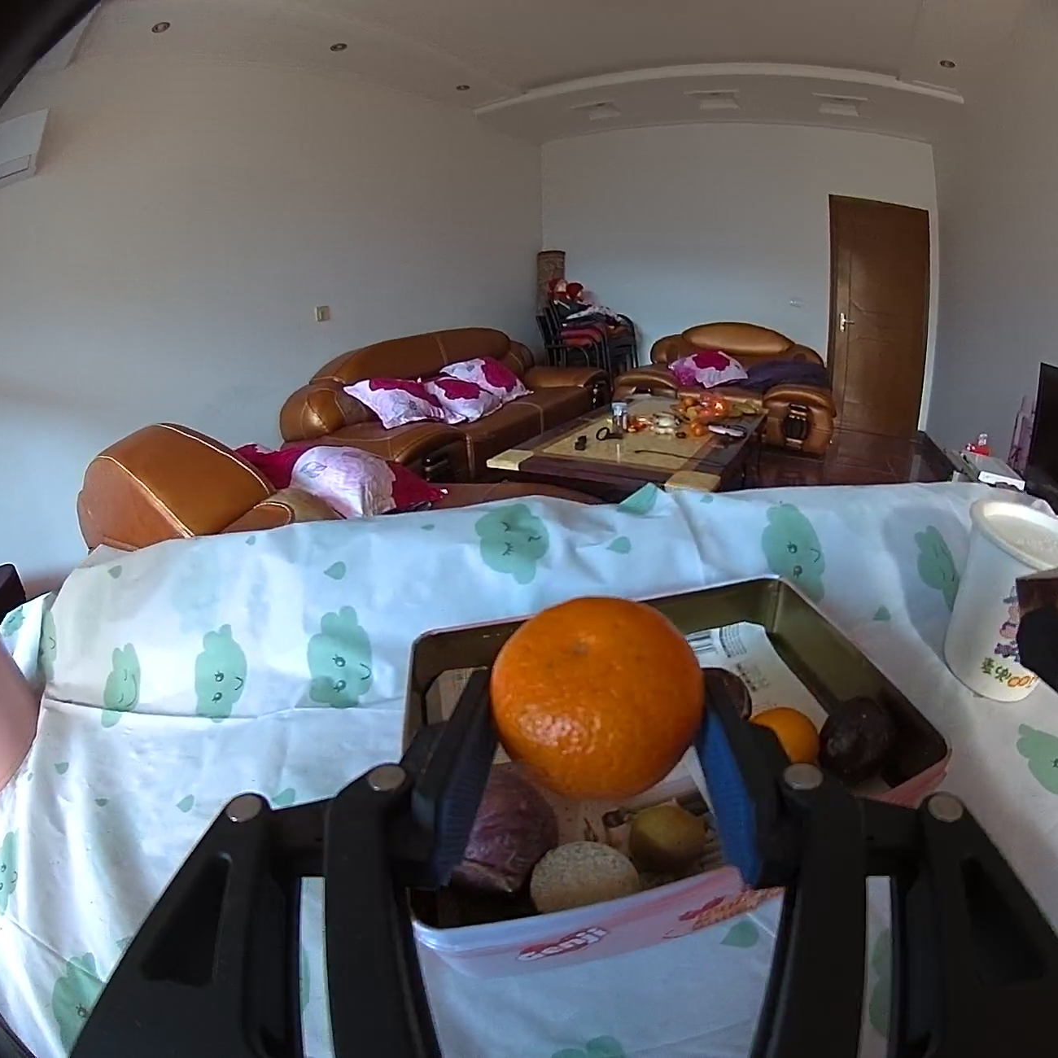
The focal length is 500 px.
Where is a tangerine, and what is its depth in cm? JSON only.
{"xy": [597, 688], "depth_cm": 9.3}
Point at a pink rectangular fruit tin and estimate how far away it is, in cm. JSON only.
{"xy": [810, 644], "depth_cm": 24.7}
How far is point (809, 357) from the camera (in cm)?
336.0
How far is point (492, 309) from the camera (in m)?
3.595
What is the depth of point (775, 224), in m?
3.273
